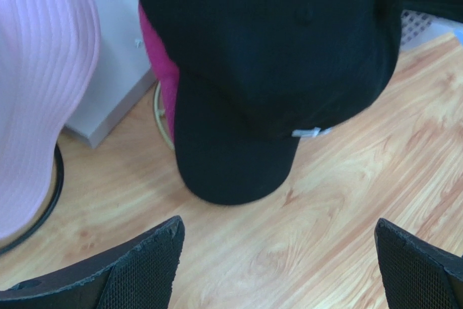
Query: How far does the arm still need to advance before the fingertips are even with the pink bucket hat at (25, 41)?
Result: ~0.085 m
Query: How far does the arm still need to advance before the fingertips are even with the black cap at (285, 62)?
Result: ~0.070 m
